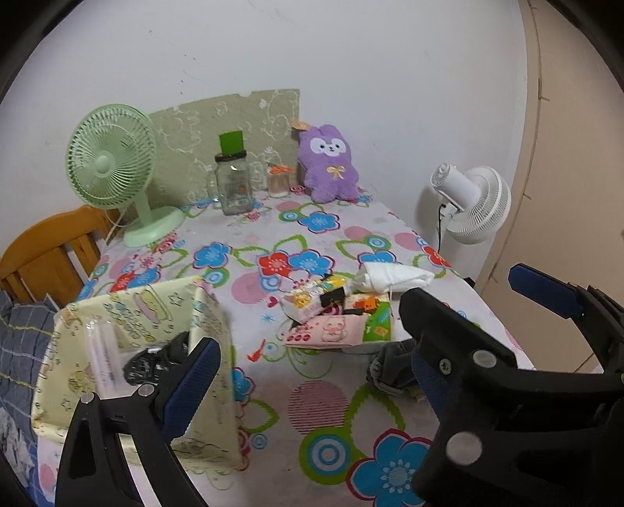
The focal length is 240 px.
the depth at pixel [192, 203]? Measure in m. about 0.59 m
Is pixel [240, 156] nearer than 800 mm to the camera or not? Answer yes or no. yes
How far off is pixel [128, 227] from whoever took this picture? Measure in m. about 0.46 m
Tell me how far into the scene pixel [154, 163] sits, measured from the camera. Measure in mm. about 346 mm
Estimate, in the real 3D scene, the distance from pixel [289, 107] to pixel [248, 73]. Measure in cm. about 15 cm
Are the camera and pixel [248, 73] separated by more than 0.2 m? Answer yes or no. yes
